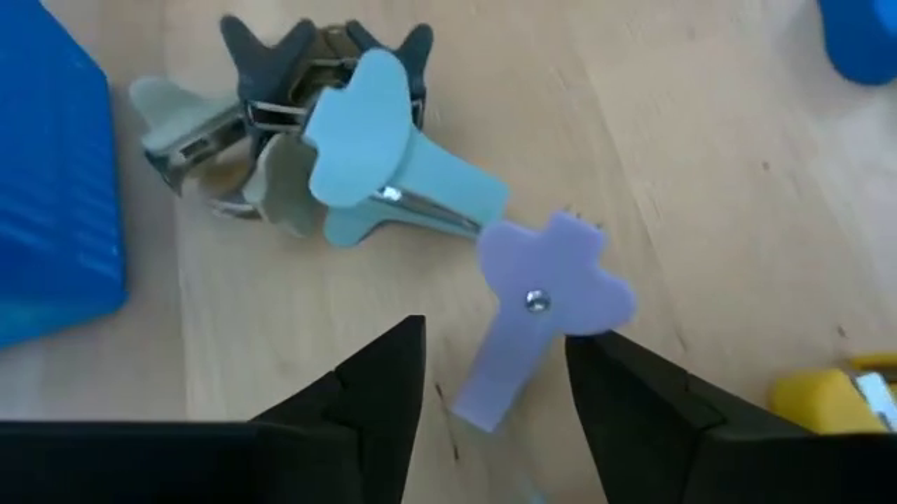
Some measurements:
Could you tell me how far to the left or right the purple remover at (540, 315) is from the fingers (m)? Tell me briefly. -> 0.008 metres to the right.
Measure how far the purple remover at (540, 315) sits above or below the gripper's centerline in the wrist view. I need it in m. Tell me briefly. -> Approximately 0.012 metres up.
